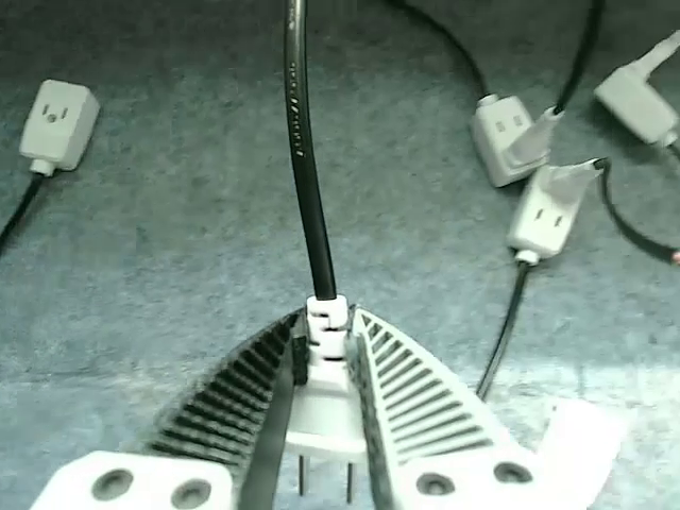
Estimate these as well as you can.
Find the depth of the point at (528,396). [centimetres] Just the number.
27.2
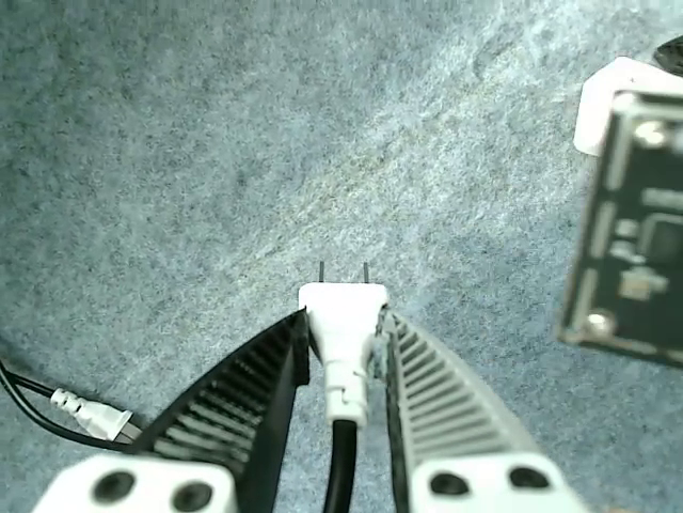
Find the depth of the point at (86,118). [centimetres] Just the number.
20.8
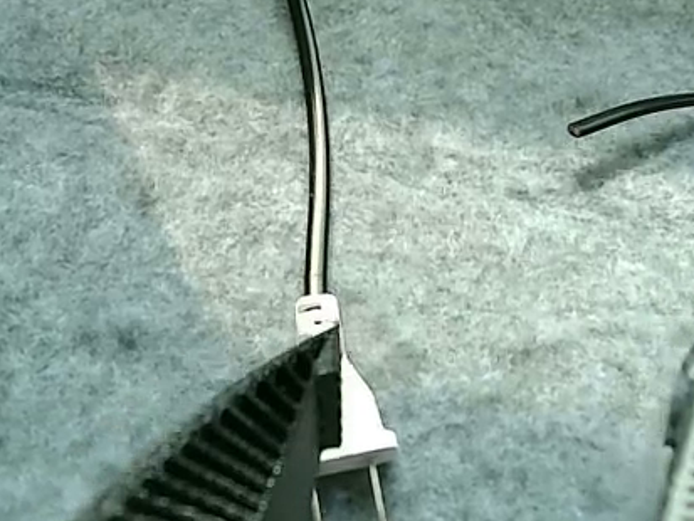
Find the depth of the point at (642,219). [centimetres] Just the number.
18.7
